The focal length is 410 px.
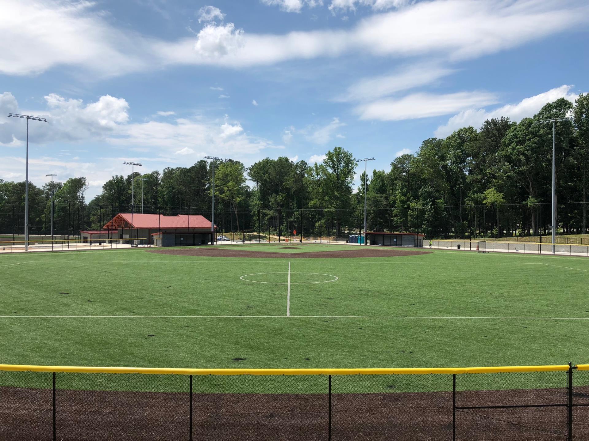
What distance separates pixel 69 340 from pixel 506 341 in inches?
525

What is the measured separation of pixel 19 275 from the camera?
27062mm

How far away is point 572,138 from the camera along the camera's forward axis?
78125mm

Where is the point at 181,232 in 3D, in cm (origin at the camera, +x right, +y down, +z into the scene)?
(-1993, 208, 7181)

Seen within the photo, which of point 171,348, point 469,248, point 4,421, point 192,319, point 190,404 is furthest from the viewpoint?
point 469,248

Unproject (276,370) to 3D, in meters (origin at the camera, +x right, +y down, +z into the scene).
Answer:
(-0.25, 2.08, 5.62)

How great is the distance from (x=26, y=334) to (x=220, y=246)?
55666 mm

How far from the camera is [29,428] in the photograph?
6.89 m

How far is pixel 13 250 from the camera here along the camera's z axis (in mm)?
52469

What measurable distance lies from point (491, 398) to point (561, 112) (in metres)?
86.5

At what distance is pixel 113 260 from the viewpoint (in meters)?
38.1

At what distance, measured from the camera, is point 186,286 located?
22922 mm

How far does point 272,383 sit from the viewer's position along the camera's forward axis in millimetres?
9359

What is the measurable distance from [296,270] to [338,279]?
6032 millimetres

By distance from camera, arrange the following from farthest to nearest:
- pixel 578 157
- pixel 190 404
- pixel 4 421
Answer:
pixel 578 157
pixel 4 421
pixel 190 404

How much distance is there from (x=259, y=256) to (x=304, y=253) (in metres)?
6.97

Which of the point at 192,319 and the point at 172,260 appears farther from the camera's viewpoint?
the point at 172,260

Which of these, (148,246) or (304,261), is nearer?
(304,261)

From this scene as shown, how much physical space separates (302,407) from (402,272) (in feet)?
77.3

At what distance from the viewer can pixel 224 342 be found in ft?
40.2

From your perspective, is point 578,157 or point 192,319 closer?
point 192,319

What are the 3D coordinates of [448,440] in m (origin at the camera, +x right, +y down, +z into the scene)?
(2.46, 3.52, 6.51)

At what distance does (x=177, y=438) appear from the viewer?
6.54 metres
